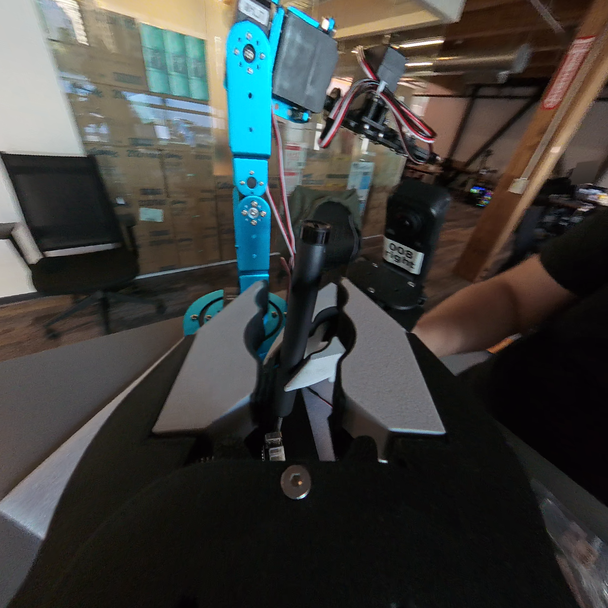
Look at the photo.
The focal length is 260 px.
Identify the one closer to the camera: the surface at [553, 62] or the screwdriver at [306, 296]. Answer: The screwdriver at [306, 296].
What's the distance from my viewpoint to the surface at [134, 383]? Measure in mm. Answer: About 286mm.
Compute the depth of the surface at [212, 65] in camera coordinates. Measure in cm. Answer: About 184.0cm.
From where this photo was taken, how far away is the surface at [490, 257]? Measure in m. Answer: About 2.851m.
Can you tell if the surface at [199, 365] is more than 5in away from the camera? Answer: No.
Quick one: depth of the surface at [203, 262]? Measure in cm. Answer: About 260.1cm.
